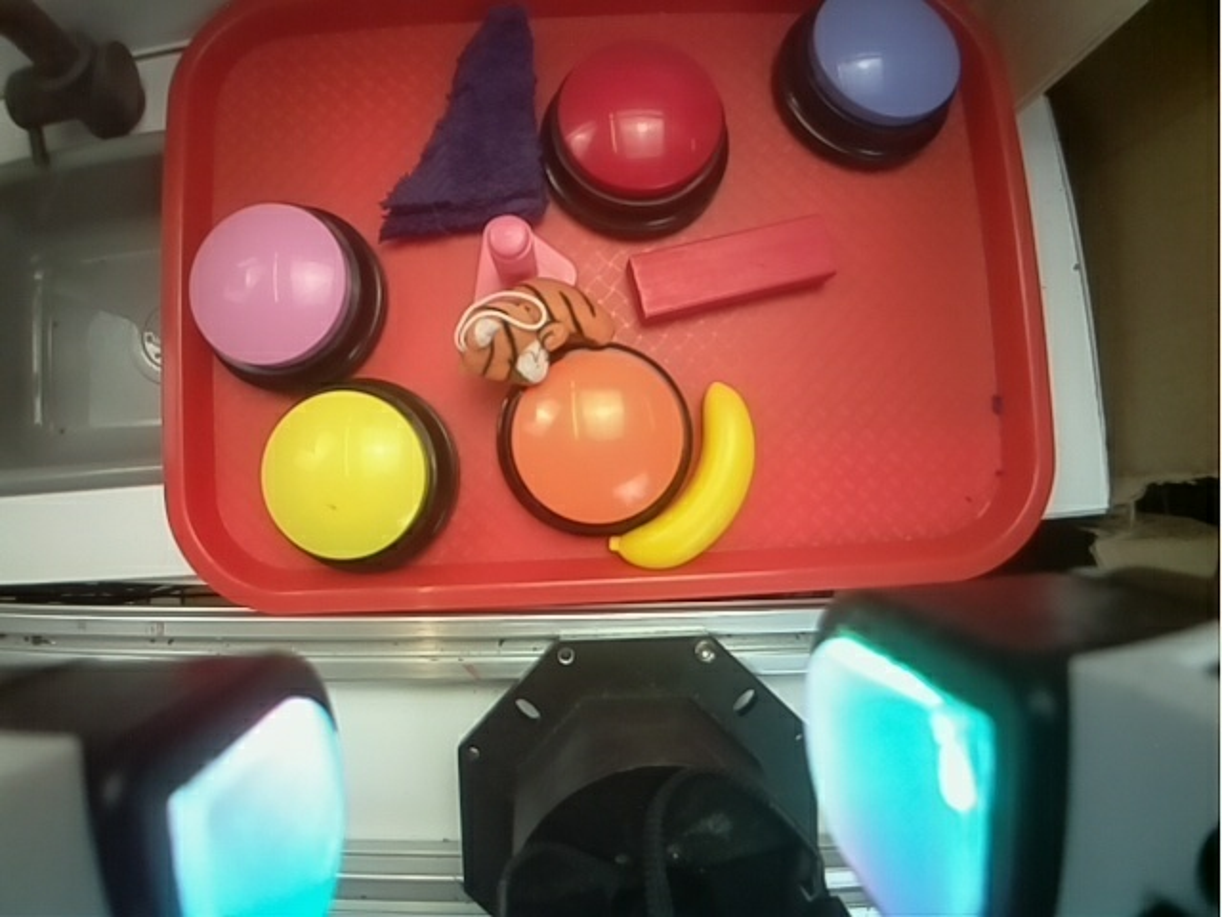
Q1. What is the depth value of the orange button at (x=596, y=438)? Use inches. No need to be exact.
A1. 10 in

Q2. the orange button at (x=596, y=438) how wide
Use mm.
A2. 79 mm

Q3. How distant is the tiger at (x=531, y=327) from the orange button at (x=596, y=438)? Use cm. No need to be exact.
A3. 5 cm

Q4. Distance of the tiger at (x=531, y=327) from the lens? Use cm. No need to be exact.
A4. 24 cm

